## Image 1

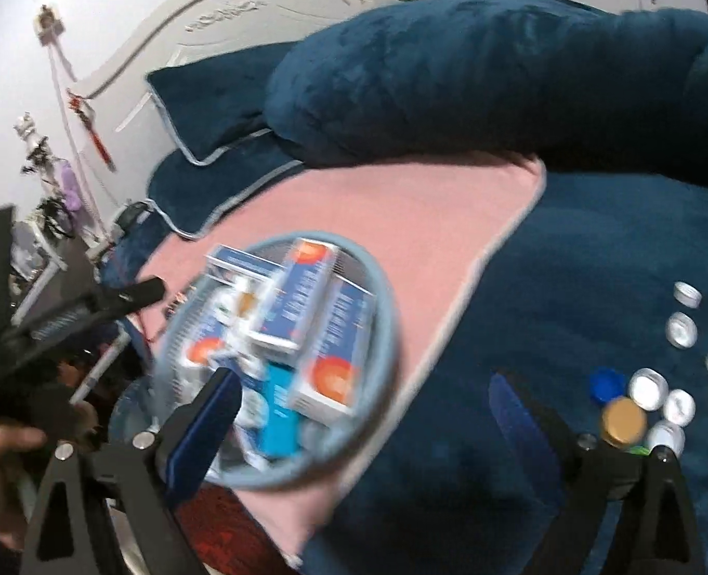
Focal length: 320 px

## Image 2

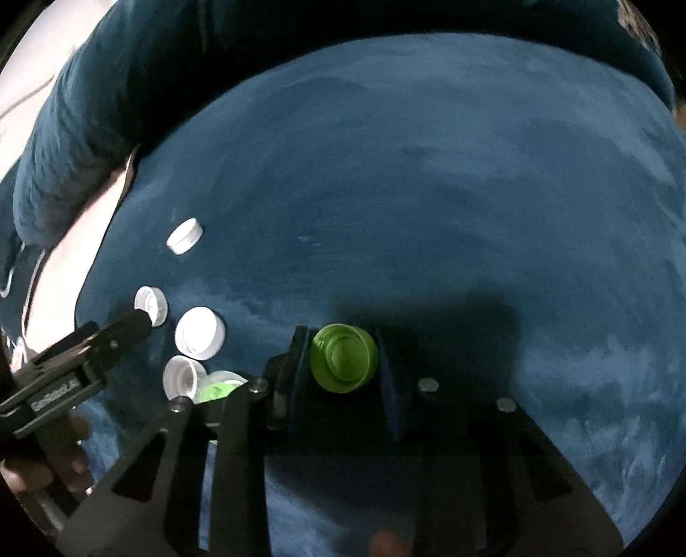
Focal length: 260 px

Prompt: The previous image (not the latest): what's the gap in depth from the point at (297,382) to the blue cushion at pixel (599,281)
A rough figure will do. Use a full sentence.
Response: The distance from the camera to the blue cushion at pixel (599,281) exceeds that to the point at (297,382) by 7 cm.

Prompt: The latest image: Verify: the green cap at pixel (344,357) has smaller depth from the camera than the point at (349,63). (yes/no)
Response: Yes.

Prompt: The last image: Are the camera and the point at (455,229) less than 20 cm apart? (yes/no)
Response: Yes.

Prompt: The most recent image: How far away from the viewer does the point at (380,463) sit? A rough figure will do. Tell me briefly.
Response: The scene depth at the point at (380,463) is 10 cm.

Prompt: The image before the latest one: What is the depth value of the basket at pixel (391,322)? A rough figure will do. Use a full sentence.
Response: The distance between the lens and the basket at pixel (391,322) is 21 cm.

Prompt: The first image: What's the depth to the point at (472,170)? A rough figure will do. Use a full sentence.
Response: The range from the camera to the point at (472,170) is 45 cm.

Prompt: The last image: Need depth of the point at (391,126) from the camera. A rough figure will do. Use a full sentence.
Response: The point at (391,126) appears at a camera distance of 16 cm.

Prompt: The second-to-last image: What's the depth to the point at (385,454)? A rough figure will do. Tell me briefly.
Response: The scene depth at the point at (385,454) is 22 cm.

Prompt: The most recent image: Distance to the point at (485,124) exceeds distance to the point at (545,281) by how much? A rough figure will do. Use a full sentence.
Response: The difference in camera distance, the point at (485,124) minus the point at (545,281), is 4 cm.

